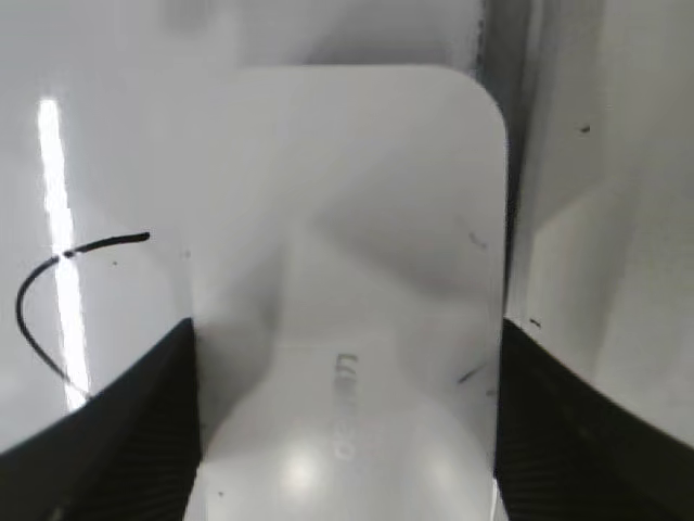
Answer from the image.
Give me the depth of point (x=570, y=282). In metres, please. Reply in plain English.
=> In camera coordinates, point (x=570, y=282) has a depth of 0.144 m.
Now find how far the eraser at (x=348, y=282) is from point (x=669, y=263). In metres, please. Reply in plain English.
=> From point (x=669, y=263) to the eraser at (x=348, y=282) it is 0.092 m.
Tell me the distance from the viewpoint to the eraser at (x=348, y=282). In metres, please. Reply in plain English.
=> The distance from the camera to the eraser at (x=348, y=282) is 0.102 m.
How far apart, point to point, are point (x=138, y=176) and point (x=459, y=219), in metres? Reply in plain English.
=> The straight-line distance between point (x=138, y=176) and point (x=459, y=219) is 0.086 m.
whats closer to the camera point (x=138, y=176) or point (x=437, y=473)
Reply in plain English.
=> Looking at point (x=138, y=176) and point (x=437, y=473), what sits nearer the lens is point (x=437, y=473).
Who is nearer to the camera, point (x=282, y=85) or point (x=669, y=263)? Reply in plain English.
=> Looking at point (x=282, y=85) and point (x=669, y=263), what sits nearer the lens is point (x=282, y=85).
